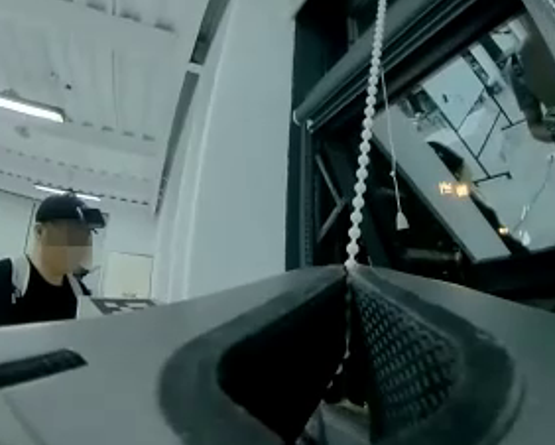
Query: Depth of the surface at x=113, y=71 from the viewer? Measure in cm. Roughly is fine. Write numbers in words.
Result: Two hundred twenty-three centimetres
Query: For this photo, is the surface at x=126, y=215 or the surface at x=256, y=48 closer to the camera?
Result: The surface at x=256, y=48
Query: Which has the larger depth value, the surface at x=134, y=36 or the surface at x=414, y=201?
Result: The surface at x=134, y=36
Query: Give me the range from the camera to the surface at x=158, y=69. Measure in cm. Roughly is fine. Write numbers in words.
Result: Two hundred sixteen centimetres
Query: How far does the camera sit from the surface at x=158, y=101? Measure in cm. Roughly is fine. Write numbers in words.
Result: Two hundred sixty-four centimetres
Query: I'm wondering how far the surface at x=414, y=201 is from the surface at x=158, y=101. Measure in cm. Roughly is fine. Write numbers in words.
Result: Two hundred fifty-two centimetres
